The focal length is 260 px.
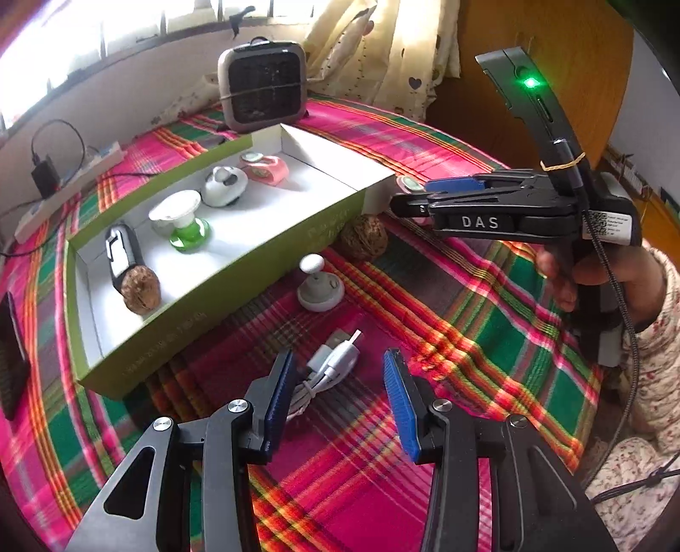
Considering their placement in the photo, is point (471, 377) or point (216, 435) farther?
point (471, 377)

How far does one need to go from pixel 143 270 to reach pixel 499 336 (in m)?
0.226

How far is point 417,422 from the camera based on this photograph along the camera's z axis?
70 millimetres

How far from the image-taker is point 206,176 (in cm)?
19.2

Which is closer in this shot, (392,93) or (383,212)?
(383,212)

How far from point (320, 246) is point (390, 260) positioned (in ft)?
0.157

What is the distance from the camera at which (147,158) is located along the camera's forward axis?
0.270 m

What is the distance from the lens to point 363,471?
3.90 inches

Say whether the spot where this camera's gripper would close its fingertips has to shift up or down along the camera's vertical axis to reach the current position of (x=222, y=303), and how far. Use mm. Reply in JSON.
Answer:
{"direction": "up", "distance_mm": 27}

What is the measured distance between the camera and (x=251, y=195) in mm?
207

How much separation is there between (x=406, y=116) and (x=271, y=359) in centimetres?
98.9

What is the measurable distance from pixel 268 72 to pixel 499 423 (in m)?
0.392

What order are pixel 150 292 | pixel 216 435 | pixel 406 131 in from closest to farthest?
pixel 216 435 < pixel 150 292 < pixel 406 131

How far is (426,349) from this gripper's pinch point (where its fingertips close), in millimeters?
49

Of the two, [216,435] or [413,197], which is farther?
[413,197]

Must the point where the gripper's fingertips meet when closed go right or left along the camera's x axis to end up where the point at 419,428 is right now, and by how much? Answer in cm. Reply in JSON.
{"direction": "right", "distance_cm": 2.5}

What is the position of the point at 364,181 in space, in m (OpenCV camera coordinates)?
(0.021, -0.089, 0.203)

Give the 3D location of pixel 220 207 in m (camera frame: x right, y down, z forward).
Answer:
(-0.100, -0.068, 0.195)

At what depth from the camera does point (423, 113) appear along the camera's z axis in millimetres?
804

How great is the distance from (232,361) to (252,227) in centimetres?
10.2

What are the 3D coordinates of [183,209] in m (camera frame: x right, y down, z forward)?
(-0.104, -0.053, 0.146)

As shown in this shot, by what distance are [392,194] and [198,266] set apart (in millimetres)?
154

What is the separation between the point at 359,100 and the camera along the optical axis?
2.125 ft

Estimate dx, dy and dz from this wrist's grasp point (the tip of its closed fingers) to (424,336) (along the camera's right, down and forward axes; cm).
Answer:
(4.9, -0.8, 1.2)

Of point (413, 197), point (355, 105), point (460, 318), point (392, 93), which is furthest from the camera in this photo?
point (392, 93)

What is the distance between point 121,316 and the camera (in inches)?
5.10

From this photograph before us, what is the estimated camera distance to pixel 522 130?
0.653m
